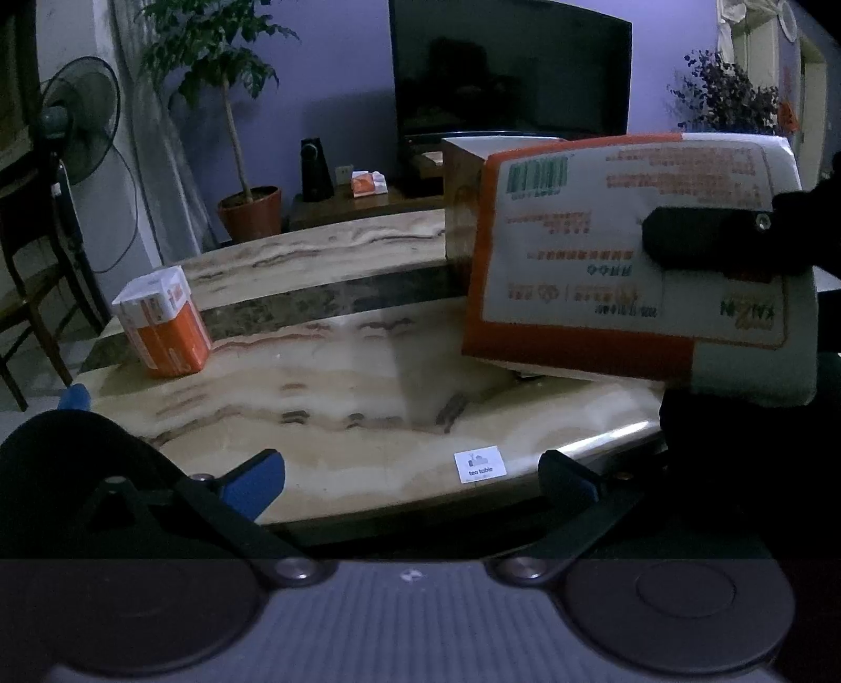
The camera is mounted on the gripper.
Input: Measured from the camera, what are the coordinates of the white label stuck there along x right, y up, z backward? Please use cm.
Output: (6.2, -9.1, -34.6)
